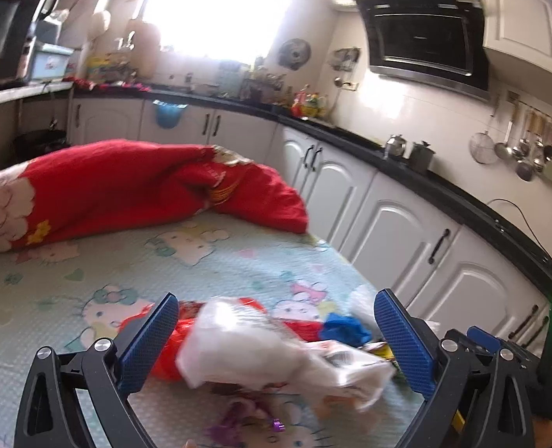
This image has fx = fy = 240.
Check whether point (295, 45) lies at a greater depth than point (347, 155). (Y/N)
Y
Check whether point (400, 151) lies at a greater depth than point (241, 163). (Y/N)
Y
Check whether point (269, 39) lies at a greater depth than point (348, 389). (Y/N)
Y
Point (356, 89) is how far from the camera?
That's 158 cm.
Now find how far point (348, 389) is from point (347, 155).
My estimate is 98 cm.
